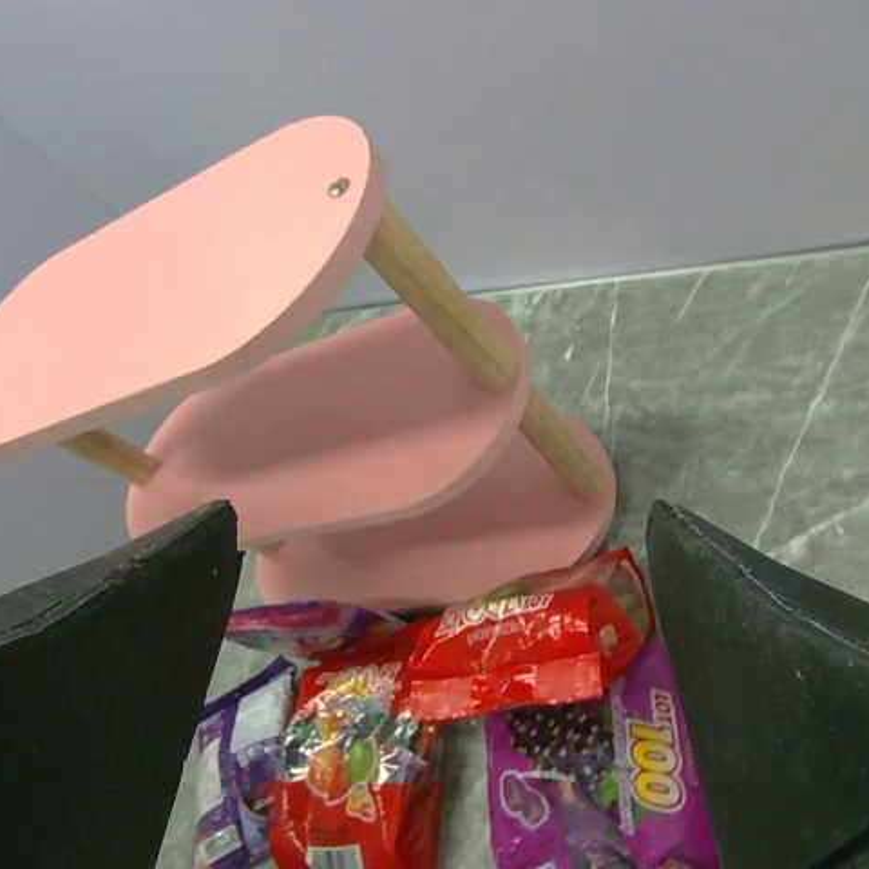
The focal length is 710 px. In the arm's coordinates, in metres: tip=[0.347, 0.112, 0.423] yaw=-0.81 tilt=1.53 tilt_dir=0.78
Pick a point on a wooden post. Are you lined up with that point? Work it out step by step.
Wooden post: at (399, 254)
Going straight down, the gripper lands at: (805, 811)
Offset right in the image: about -0.085 m
Offset up in the image: about 0.225 m
Image right, in the arm's axes = (cos(yaw), sin(yaw)) = (cos(-0.81), sin(-0.81)) = (0.689, -0.724)
Image up, in the arm's axes = (-sin(yaw), cos(yaw)) = (0.724, 0.689)
Move = offset right * image right + offset up * image up = -0.085 * (0.689, -0.724) + 0.225 * (0.724, 0.689) = (0.104, 0.217) m
Goal = tip + move = (0.347, 0.112) + (0.104, 0.217) = (0.451, 0.329) m
Length of the move = sqrt(0.104^2 + 0.217^2) = 0.241 m
Lined up (within 0.02 m)? 0.241 >= 0.02, so no
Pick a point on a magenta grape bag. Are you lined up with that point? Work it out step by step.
Magenta grape bag: at (594, 788)
Going straight down, the gripper lands at: (805, 811)
Offset right in the image: about -0.102 m
Offset up in the image: about 0.009 m
Image right, in the arm's axes = (cos(yaw), sin(yaw)) = (cos(-0.81), sin(-0.81)) = (0.689, -0.724)
Image up, in the arm's axes = (-sin(yaw), cos(yaw)) = (0.724, 0.689)
Move = offset right * image right + offset up * image up = -0.102 * (0.689, -0.724) + 0.009 * (0.724, 0.689) = (-0.064, 0.080) m
Goal = tip + move = (0.347, 0.112) + (-0.064, 0.080) = (0.283, 0.192) m
Length of the move = sqrt((-0.064)^2 + 0.080^2) = 0.102 m
Lined up (within 0.02 m)? 0.102 >= 0.02, so no
